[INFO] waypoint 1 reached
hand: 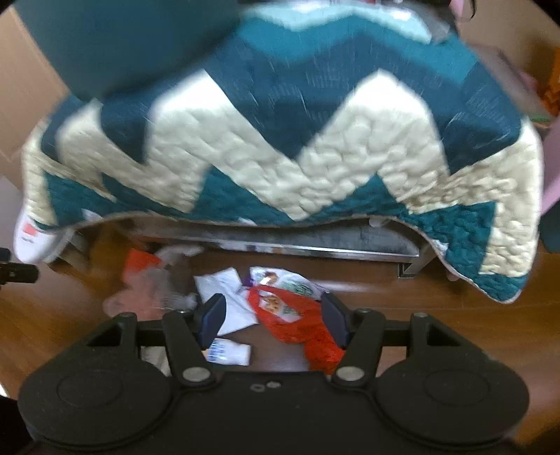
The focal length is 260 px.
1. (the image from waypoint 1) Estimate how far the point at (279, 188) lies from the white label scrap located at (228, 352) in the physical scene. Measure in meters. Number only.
0.312
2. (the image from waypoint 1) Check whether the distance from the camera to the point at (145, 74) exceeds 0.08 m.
yes
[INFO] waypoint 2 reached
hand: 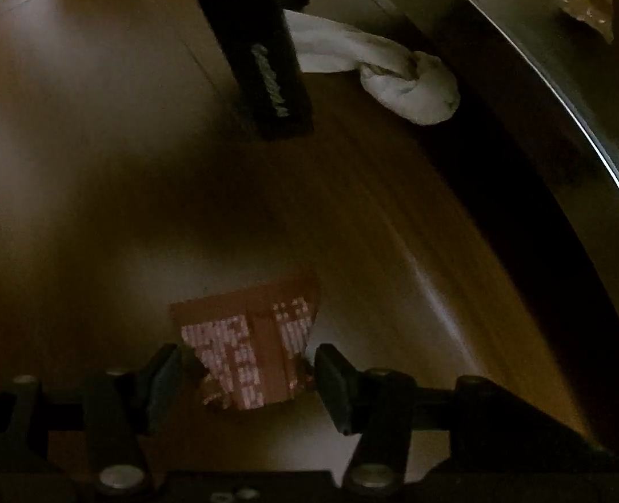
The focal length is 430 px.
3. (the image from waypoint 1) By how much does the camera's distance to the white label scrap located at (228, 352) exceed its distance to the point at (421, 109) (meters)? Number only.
0.268
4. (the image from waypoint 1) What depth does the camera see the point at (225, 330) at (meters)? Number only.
0.444
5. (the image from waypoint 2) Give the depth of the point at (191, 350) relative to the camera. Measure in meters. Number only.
0.175
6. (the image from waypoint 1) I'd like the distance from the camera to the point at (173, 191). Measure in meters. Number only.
0.269
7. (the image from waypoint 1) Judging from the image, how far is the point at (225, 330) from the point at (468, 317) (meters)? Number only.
0.493
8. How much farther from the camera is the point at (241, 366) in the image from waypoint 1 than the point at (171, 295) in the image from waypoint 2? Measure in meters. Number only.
0.250
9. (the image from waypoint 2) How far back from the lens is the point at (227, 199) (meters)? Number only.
0.206
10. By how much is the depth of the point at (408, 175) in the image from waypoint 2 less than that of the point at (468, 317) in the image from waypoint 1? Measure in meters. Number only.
0.192
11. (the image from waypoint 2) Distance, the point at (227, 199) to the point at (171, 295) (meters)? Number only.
0.055
